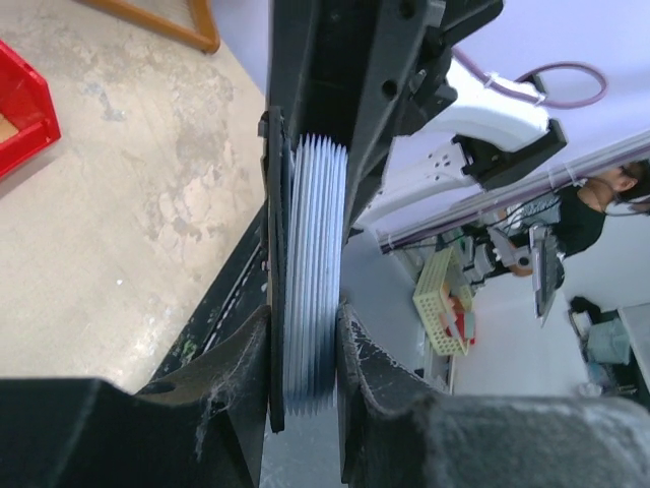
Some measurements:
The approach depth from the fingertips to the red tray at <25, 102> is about 29.1 centimetres.
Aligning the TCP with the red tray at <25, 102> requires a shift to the left.
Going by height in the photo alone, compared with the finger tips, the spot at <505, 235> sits higher.
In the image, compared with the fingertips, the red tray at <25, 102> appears higher.
